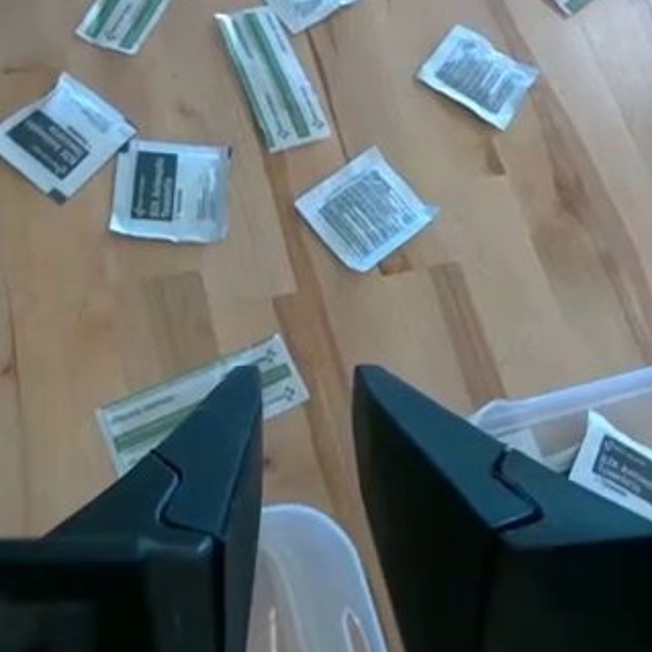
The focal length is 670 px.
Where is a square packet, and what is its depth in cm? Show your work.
Pixel: (172, 176)
Edges: (116, 187), (228, 197)
Size in the image = √((228 - 116)² + (197 - 187)²) = 112 px
Real size ≈ 5.5 cm
Depth = focal length × real size / size in the image = 670 × 5.5 / 112 = 32.9 cm
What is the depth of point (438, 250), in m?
0.34
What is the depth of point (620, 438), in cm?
30.7
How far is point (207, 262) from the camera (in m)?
0.32
